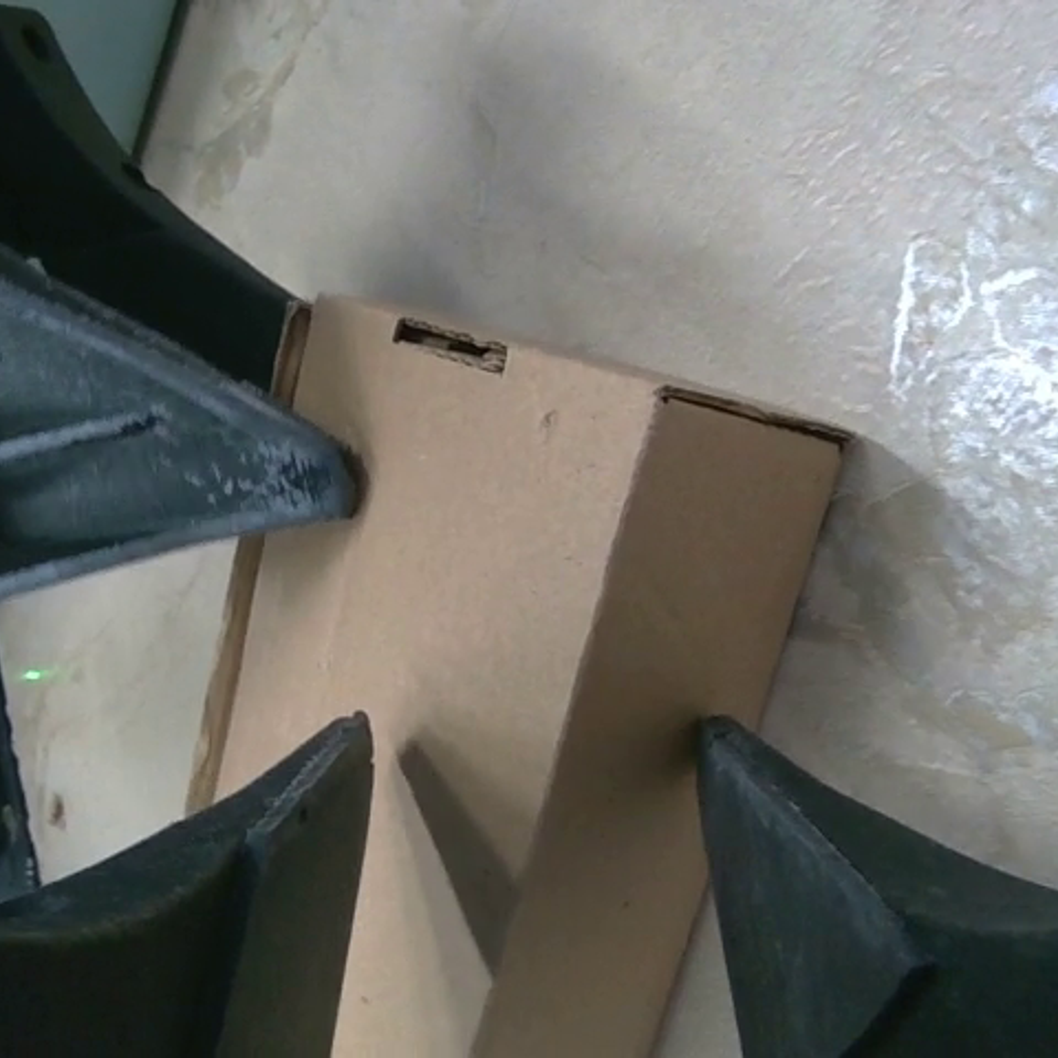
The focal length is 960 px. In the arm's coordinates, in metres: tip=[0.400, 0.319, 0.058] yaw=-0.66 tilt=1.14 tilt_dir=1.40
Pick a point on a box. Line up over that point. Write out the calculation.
Box: pixel (545, 605)
Spot straight below the gripper: (534, 711)
Offset right in the image ≈ 0.014 m
Offset up in the image ≈ 0.016 m
Image right, in the arm's axes = (cos(yaw), sin(yaw)) = (cos(-0.66), sin(-0.66)) = (0.790, -0.613)
Image up, in the arm's axes = (-sin(yaw), cos(yaw)) = (0.613, 0.790)
Move = offset right · image right + offset up · image up = 0.014 · (0.790, -0.613) + 0.016 · (0.613, 0.790) = (0.021, 0.004) m
Goal = tip + move = (0.400, 0.319) + (0.021, 0.004) = (0.421, 0.323) m
Length of the move = √(0.021² + 0.004²) = 0.021 m
Lined up before the move (within 0.02 m)? 0.021 ≥ 0.02, so no
